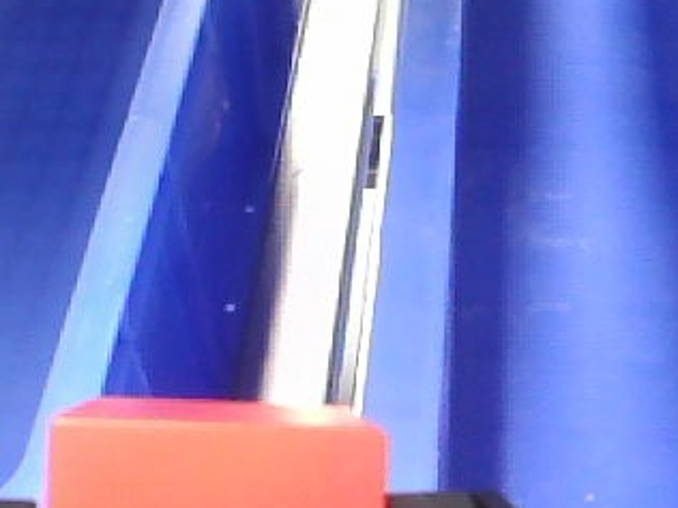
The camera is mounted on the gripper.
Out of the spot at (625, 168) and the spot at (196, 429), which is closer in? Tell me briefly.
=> I'd say the spot at (196, 429).
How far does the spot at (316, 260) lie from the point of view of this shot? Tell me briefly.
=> Maybe 47.6 centimetres.
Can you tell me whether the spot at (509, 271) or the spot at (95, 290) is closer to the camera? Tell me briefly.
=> The closer one is the spot at (95, 290).
